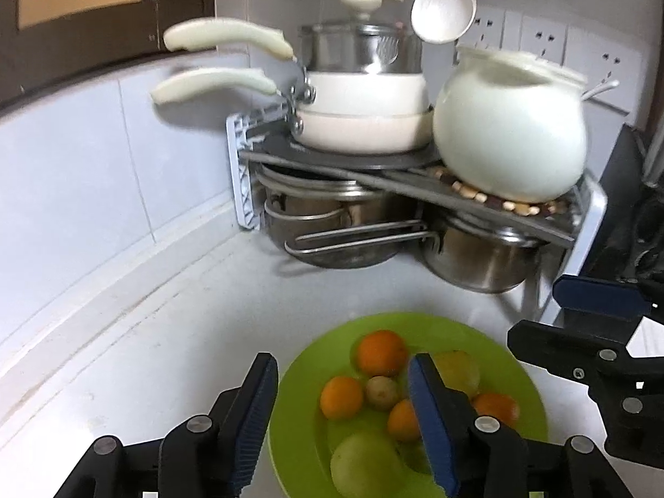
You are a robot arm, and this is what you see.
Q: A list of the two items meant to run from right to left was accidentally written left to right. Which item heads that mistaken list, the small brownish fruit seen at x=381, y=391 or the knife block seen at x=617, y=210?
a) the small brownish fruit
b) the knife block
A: a
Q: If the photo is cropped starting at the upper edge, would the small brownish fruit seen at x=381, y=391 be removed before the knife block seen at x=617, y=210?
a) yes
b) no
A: b
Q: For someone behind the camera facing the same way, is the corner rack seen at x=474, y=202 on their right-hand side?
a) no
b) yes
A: b
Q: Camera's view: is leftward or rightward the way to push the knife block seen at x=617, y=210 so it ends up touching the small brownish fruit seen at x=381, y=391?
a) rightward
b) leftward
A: b
